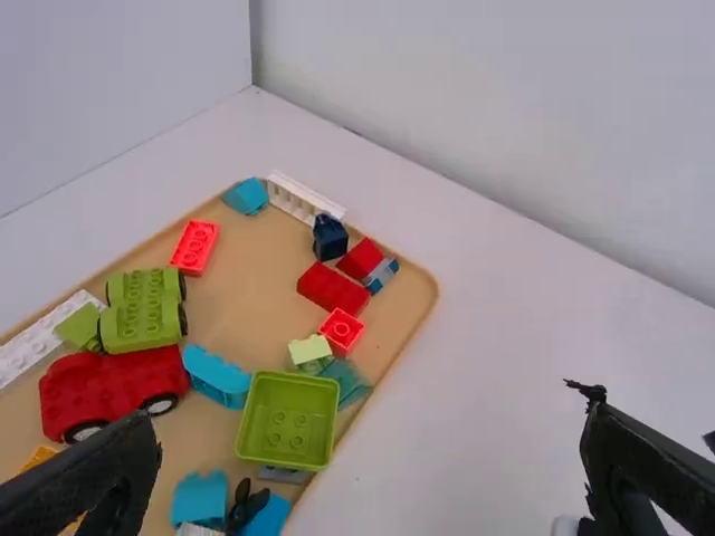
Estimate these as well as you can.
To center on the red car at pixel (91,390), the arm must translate left.
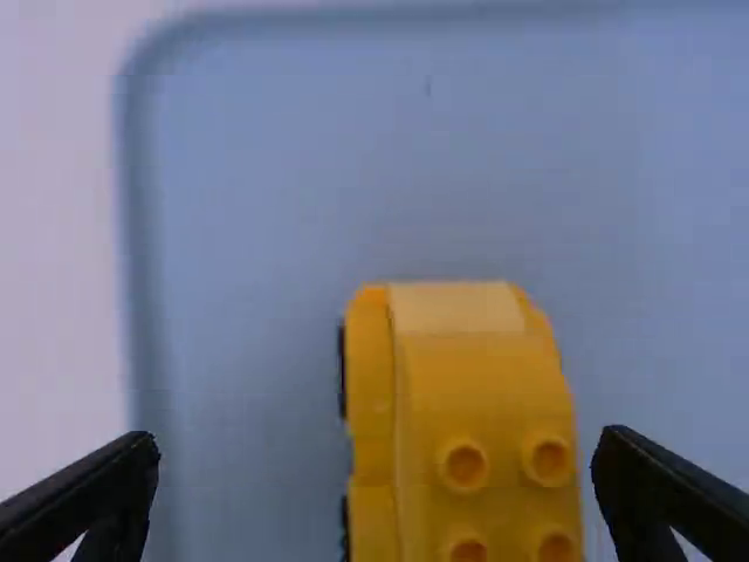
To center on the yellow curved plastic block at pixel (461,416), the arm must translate right.
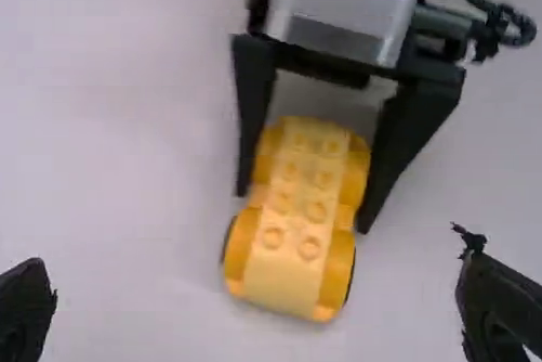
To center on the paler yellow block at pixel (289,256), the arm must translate right.
